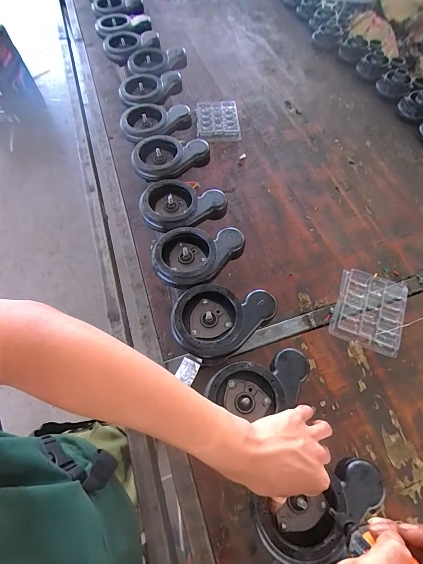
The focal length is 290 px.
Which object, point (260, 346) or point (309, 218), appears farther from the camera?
point (309, 218)

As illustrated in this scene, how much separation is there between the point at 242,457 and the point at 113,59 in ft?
3.834

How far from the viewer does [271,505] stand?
14.01 inches

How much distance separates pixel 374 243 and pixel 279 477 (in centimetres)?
65.7

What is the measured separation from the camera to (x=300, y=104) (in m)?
1.075

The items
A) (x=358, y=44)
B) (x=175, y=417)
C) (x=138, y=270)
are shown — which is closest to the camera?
(x=175, y=417)

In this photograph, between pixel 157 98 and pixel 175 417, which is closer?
pixel 175 417

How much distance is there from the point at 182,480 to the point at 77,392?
1.250ft

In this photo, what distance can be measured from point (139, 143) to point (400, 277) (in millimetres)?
692

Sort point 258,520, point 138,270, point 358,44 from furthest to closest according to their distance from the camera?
point 358,44 > point 138,270 > point 258,520

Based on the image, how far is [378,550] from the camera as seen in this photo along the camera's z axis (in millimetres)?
218

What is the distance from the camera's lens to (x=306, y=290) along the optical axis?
27.14 inches

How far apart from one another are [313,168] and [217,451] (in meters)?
0.849

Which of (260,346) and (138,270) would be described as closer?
(260,346)

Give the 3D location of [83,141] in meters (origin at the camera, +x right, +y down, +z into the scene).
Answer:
(-0.386, -0.426, 0.900)

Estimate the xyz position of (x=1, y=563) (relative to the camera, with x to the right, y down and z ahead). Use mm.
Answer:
(-156, 209, 219)

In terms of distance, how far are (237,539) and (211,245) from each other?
0.501 metres

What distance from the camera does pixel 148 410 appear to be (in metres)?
0.261

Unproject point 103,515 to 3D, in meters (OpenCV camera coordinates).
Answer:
(-0.141, 0.307, 0.383)

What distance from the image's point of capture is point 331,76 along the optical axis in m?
1.175

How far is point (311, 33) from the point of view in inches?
52.87

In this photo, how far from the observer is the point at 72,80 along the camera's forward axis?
1108 mm

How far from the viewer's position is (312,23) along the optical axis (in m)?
1.364
